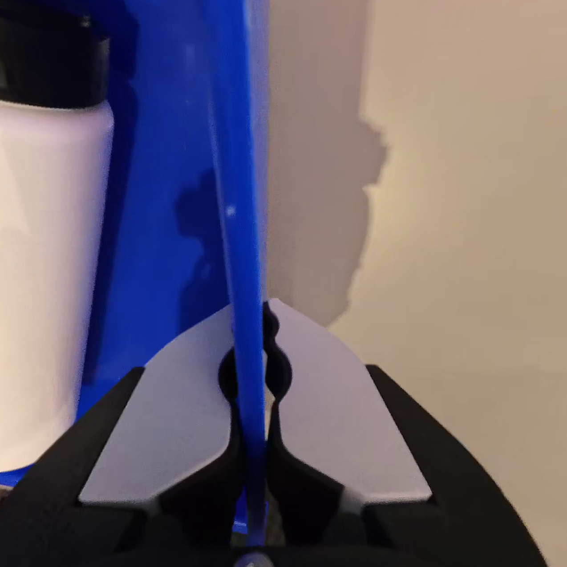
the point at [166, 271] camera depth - 17.1 centimeters
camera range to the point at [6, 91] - 9.3 centimeters
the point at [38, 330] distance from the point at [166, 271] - 6.0 centimeters
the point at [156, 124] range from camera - 14.1 centimeters
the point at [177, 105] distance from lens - 13.7 centimeters
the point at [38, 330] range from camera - 13.0 centimeters
